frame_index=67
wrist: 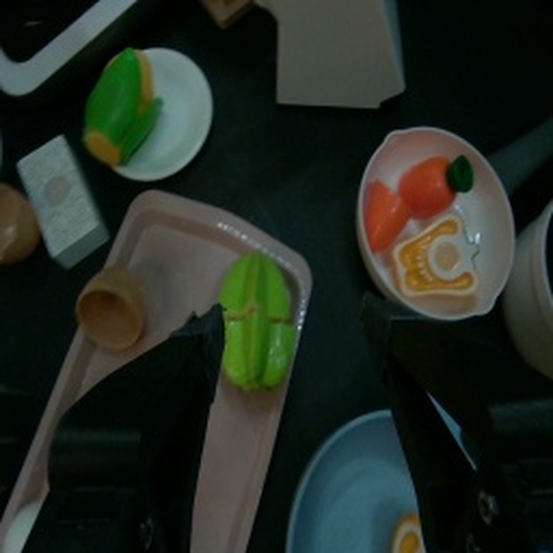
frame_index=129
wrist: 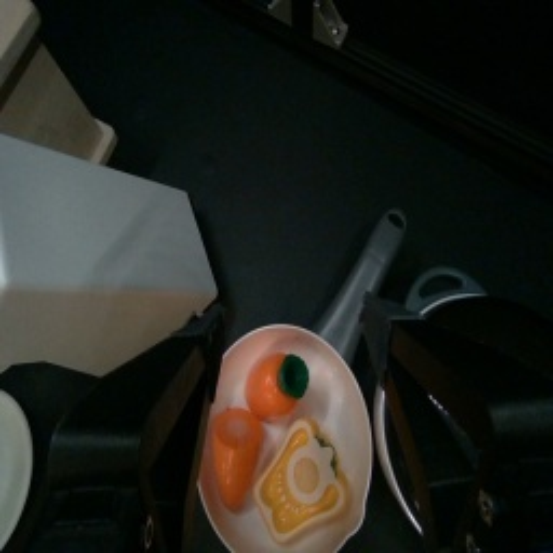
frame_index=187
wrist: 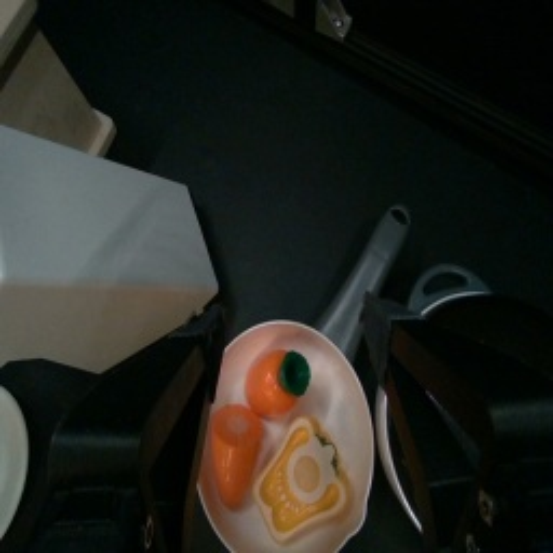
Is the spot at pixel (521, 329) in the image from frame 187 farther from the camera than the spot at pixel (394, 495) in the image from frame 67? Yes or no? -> No.
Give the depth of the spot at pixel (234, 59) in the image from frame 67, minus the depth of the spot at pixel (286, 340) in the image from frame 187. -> 10.1 cm.
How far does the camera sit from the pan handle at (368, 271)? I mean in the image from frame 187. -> Approximately 23.3 cm.
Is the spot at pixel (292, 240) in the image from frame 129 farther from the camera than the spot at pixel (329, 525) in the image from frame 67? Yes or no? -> Yes.
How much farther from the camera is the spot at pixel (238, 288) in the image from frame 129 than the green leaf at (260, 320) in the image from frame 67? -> 4.2 cm.
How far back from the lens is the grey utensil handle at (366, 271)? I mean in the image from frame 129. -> Approximately 23.7 cm.
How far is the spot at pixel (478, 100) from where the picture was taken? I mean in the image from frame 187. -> Approximately 29.1 cm.
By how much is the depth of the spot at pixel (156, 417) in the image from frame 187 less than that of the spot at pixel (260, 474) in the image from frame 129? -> 14.7 cm.
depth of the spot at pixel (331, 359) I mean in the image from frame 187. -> Approximately 21.9 cm.
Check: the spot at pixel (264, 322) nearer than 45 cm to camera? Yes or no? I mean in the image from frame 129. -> Yes.
